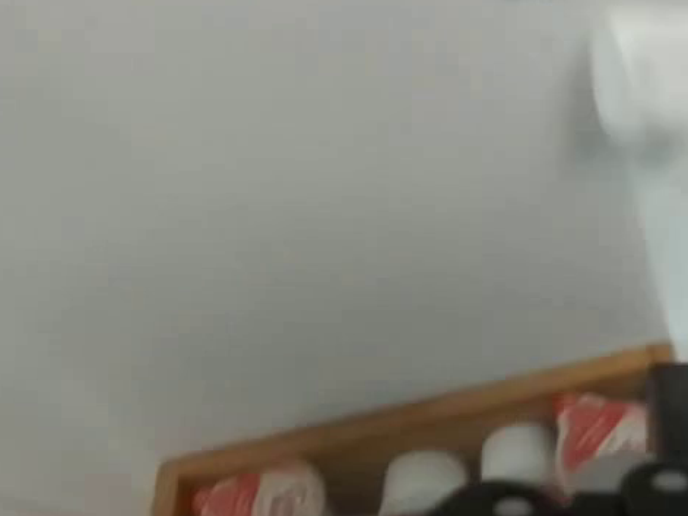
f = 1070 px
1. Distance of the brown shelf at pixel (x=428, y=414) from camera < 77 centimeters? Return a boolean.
True
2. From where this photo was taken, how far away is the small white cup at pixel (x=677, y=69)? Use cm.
25.2 centimeters
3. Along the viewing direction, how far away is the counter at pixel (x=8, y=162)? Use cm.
28.0 centimeters
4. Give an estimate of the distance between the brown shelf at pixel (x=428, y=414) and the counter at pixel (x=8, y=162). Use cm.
13.6 centimeters
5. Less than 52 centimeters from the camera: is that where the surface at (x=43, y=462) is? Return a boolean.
True
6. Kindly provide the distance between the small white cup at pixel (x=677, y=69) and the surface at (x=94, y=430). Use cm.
20.8 centimeters
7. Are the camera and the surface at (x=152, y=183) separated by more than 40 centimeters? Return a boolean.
False
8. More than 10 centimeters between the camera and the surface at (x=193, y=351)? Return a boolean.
True
